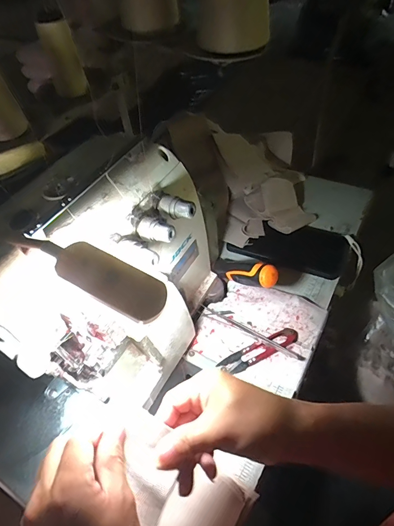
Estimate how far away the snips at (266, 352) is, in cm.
43.0
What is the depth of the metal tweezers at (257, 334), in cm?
44.4
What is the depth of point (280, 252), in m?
0.524
